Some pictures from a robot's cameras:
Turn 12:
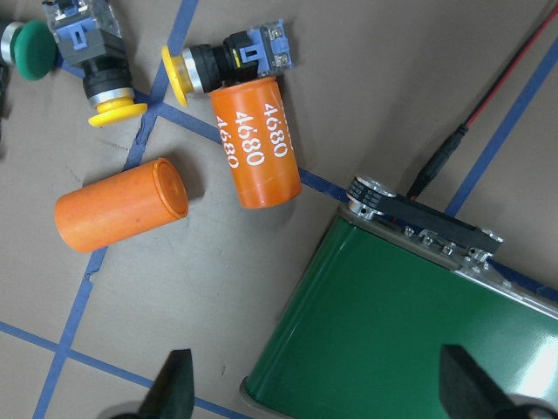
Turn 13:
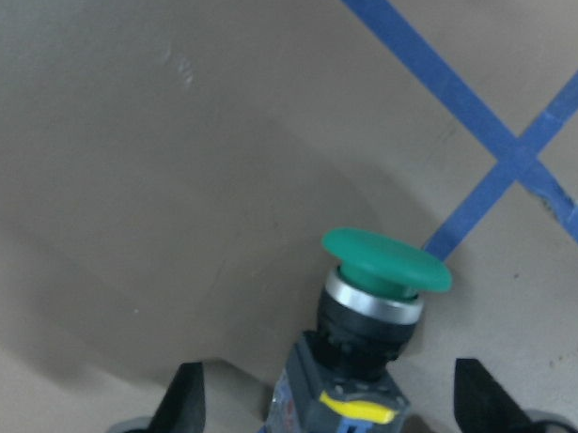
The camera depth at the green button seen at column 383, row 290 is 122 millimetres.
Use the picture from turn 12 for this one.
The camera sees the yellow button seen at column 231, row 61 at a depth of 252 millimetres.
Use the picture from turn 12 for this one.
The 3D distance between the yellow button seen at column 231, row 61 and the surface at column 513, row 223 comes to 249 millimetres.
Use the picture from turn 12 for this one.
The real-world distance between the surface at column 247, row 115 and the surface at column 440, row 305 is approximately 174 millimetres.
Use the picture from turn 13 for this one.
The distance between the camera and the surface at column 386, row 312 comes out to 121 millimetres.
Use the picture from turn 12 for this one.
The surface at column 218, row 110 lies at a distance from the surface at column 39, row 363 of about 294 millimetres.
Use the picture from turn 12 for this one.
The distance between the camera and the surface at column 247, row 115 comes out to 251 millimetres.
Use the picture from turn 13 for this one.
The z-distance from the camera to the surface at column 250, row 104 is 134 millimetres.
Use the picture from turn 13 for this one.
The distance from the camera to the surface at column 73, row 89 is 126 millimetres.
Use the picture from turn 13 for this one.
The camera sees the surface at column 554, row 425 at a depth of 101 millimetres.
